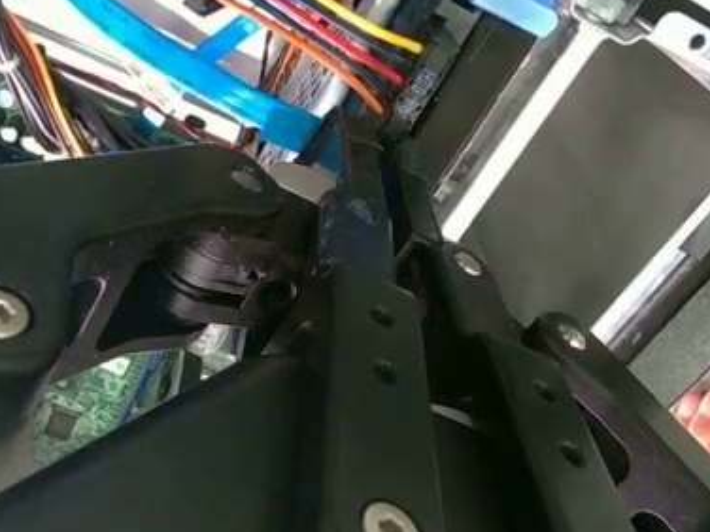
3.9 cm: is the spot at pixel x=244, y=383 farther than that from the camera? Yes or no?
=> Yes.
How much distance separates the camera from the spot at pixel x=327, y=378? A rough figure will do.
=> 8 cm.
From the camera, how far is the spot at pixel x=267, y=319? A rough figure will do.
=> 11 cm.
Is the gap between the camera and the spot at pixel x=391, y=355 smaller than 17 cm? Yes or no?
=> Yes.
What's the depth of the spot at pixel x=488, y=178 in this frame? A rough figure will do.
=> 17 cm.
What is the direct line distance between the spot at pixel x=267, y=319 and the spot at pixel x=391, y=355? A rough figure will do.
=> 3 cm.
